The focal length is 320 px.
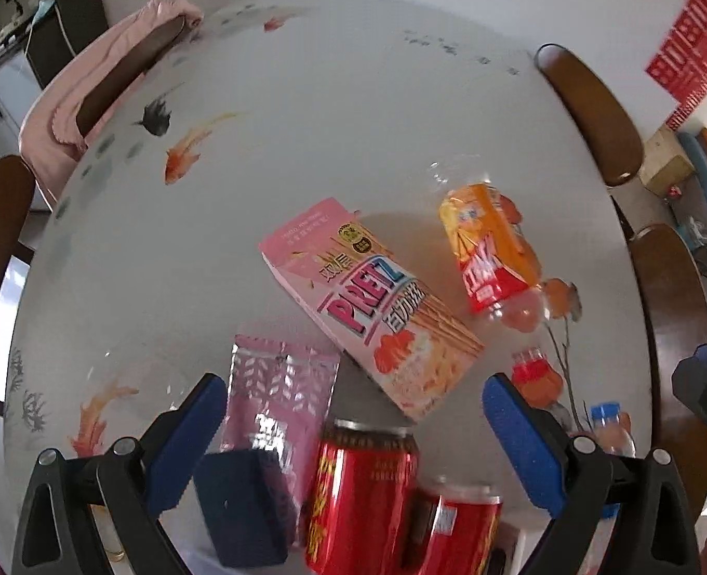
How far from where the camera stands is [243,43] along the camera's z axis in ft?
1.350

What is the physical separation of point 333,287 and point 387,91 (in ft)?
1.014

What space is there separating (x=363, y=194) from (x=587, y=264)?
0.281 metres

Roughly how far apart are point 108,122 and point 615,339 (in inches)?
29.02

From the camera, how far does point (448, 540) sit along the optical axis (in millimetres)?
150

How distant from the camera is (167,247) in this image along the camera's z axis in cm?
26.0

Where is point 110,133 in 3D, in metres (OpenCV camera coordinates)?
(-0.337, -0.216, 0.312)

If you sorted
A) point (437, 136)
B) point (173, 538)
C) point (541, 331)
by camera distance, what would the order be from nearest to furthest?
point (173, 538) < point (541, 331) < point (437, 136)

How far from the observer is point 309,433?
21.0 cm

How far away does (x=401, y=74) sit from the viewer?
40.5cm

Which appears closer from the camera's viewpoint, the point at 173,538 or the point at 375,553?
the point at 375,553

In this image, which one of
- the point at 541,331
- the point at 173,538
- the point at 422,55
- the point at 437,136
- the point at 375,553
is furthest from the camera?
the point at 422,55

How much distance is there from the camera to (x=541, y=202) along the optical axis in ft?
1.109

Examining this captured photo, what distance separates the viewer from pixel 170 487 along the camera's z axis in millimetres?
63

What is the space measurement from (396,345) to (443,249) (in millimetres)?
113

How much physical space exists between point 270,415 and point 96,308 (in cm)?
19.6

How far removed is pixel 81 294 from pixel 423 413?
32.9cm

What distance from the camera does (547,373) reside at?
257 millimetres

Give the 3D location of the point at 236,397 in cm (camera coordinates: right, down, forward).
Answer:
(-8.5, 7.9, 21.2)

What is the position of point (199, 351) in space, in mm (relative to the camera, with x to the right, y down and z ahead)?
(-122, 50, 231)

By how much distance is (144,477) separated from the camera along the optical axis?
5.7cm

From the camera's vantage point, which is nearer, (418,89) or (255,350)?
(255,350)

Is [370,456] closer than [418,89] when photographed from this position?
Yes
